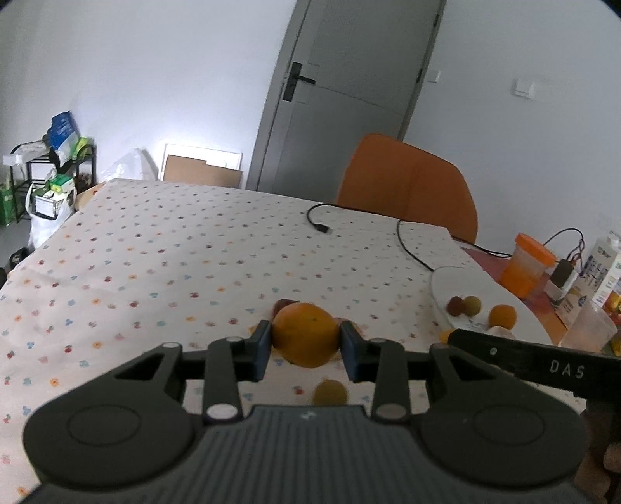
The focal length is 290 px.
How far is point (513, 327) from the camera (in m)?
0.326
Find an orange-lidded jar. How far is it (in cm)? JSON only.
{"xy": [531, 258], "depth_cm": 42.9}
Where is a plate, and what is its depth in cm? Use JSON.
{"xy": [449, 280], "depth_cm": 35.3}
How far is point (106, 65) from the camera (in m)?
1.065
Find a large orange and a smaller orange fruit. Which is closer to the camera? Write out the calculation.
Large orange: pixel (305, 333), depth ≈ 13.7 cm
Smaller orange fruit: pixel (503, 315), depth ≈ 30.6 cm
Depths: 13.7 < 30.6
Closer: large orange
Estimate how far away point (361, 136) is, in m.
1.648
